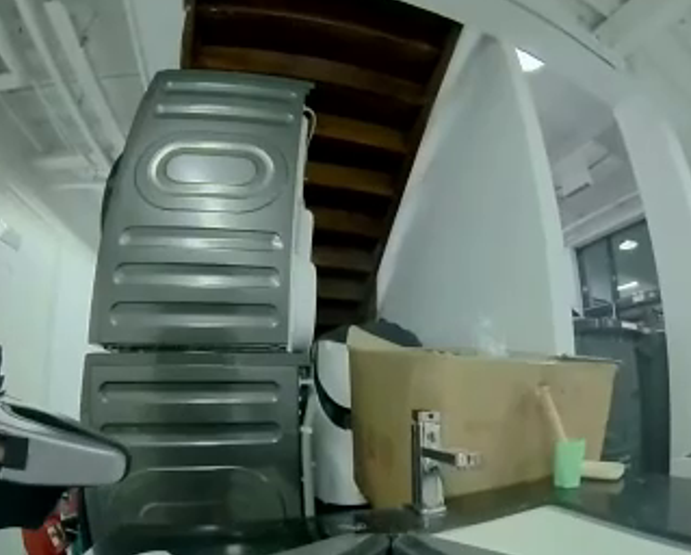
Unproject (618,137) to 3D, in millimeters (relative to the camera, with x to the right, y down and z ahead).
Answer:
(2278, -1393, 2344)

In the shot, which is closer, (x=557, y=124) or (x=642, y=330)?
(x=642, y=330)

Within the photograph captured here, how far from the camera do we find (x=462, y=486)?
19.35 inches

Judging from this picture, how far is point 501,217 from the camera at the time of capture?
4.223 feet

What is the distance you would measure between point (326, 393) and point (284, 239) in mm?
836

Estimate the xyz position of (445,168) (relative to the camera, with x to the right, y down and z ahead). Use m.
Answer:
(0.538, -0.629, 1.827)

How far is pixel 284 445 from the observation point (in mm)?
687

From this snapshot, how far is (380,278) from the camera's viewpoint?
2.560 meters

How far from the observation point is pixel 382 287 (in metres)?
2.579

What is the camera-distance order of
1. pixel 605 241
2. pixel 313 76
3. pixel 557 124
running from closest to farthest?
pixel 313 76 → pixel 557 124 → pixel 605 241

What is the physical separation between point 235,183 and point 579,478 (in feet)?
3.452

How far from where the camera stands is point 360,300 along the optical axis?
2.674 meters

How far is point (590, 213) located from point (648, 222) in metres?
2.471

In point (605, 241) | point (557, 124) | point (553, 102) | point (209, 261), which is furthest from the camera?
point (605, 241)

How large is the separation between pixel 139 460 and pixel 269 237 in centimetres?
60.8

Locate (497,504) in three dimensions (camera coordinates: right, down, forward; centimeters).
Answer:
(25.8, 37.7, 42.8)

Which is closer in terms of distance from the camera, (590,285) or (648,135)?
(648,135)

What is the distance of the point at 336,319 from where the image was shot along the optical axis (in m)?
2.685

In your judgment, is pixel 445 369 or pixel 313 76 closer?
pixel 445 369

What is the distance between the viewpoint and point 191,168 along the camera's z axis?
868mm

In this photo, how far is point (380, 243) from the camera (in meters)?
2.363

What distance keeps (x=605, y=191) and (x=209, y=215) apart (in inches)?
152.65

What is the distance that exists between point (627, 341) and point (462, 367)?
1.199 m
